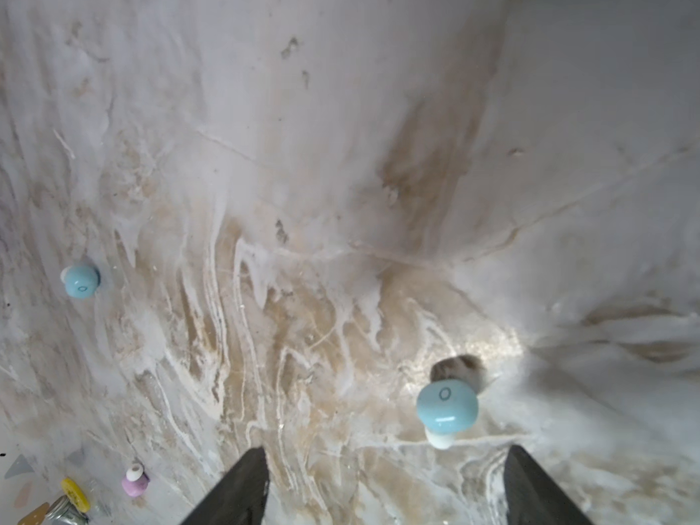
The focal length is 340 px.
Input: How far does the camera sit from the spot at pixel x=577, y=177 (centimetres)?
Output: 7.8 cm
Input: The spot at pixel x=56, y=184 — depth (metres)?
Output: 0.216 m
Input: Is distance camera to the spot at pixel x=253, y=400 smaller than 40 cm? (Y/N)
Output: Y
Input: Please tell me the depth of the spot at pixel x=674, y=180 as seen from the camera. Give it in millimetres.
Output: 68 mm
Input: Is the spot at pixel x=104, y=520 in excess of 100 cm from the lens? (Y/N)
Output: N
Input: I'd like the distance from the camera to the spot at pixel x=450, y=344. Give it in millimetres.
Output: 111 mm
